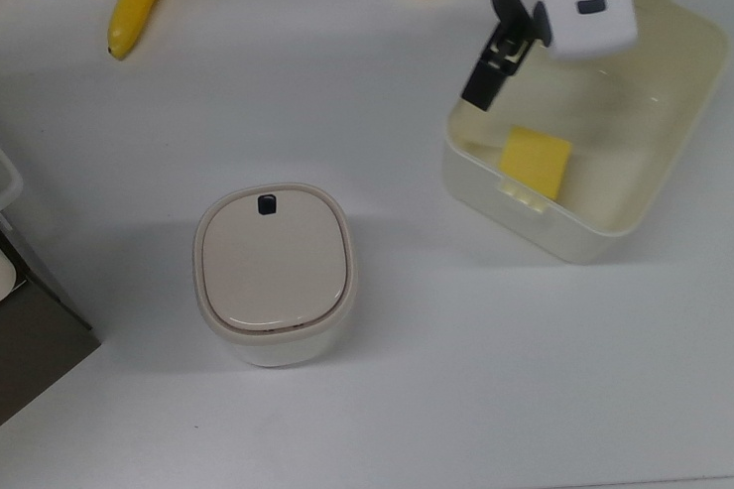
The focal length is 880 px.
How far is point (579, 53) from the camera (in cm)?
62.3
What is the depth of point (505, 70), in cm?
70.8
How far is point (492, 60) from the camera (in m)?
0.711
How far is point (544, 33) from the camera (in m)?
0.630
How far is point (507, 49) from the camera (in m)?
0.720
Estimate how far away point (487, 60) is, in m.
0.710
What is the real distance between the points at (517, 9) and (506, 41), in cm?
4.6
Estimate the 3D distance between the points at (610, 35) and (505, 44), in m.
0.116
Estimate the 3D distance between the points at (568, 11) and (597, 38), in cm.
2.8
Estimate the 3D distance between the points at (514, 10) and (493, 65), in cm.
4.9
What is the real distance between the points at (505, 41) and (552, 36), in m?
0.107
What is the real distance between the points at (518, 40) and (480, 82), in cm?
4.7
